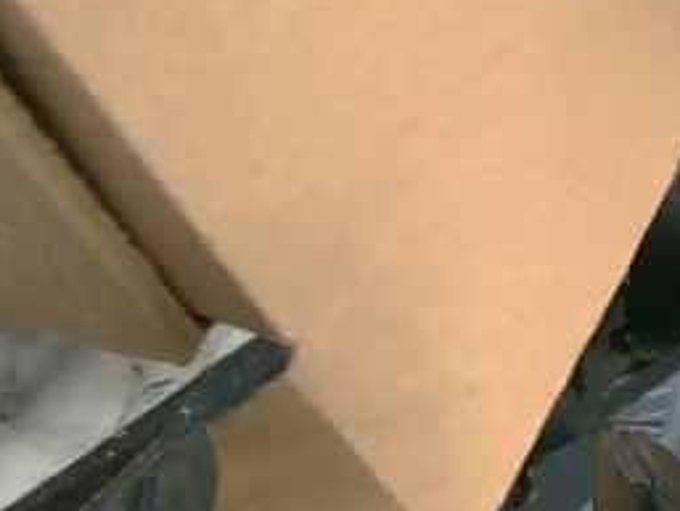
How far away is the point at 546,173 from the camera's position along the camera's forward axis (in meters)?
0.20

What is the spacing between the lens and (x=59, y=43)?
13.5 centimetres

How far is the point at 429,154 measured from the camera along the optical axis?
181 mm

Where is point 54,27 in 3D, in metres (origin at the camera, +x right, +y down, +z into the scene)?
(-0.035, -0.028, 0.135)

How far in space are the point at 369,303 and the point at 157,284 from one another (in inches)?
1.33

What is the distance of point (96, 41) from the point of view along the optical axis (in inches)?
5.46

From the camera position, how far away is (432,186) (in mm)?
181

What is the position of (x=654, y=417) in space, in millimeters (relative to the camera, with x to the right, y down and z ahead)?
(147, 75, 470)

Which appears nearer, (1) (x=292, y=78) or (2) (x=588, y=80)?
(1) (x=292, y=78)

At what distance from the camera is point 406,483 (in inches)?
6.95

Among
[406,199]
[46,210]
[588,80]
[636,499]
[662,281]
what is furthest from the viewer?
[662,281]

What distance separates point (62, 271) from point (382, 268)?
0.05 meters

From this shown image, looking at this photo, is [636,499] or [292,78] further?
[292,78]

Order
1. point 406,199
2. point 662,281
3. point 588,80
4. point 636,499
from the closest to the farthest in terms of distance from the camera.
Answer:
point 636,499, point 406,199, point 588,80, point 662,281

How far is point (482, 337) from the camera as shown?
0.627 feet

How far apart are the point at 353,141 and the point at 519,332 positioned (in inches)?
2.20

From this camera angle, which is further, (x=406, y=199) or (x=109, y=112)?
(x=406, y=199)

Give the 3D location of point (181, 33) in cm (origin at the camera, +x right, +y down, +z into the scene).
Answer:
(-2.1, -3.0, 14.7)

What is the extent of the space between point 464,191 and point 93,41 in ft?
0.24

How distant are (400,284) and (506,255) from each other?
0.03 metres

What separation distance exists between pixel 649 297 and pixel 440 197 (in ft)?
0.76

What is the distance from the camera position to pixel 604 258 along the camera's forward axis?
220 millimetres

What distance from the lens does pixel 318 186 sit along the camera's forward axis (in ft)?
0.54
